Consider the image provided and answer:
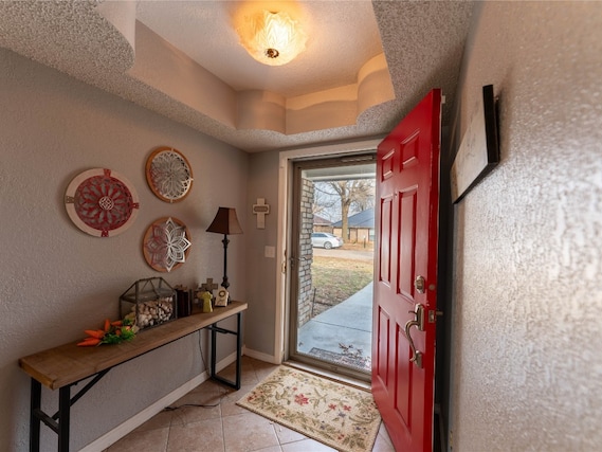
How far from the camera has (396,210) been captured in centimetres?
174

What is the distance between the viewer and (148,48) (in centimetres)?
146

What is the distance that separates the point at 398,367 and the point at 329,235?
1317 millimetres

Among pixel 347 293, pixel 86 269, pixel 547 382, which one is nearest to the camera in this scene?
pixel 547 382

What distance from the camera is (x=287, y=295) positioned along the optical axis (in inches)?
107

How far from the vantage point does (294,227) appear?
108 inches

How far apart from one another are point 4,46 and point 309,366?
10.1ft

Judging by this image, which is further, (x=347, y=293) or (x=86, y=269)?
(x=347, y=293)

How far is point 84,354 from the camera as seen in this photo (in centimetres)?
134

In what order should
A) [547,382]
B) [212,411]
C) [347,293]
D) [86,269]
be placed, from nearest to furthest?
[547,382] → [86,269] → [212,411] → [347,293]

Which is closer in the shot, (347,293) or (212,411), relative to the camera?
(212,411)

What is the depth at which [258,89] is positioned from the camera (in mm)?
2105

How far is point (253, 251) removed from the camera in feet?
9.06

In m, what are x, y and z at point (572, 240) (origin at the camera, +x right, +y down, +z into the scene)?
(0.34, 0.02, 0.34)

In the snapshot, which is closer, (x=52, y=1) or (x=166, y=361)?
(x=52, y=1)

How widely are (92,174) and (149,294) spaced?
33.8 inches

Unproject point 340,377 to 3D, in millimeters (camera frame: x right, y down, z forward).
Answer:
(354, 1403, 2429)

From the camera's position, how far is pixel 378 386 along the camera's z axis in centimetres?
202

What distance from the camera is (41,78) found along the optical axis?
131 centimetres

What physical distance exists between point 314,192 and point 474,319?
2030 millimetres

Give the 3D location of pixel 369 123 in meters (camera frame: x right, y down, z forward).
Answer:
(0.52, -0.78, 2.03)

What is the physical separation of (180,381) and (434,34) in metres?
2.77

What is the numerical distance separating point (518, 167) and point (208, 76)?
6.51 ft
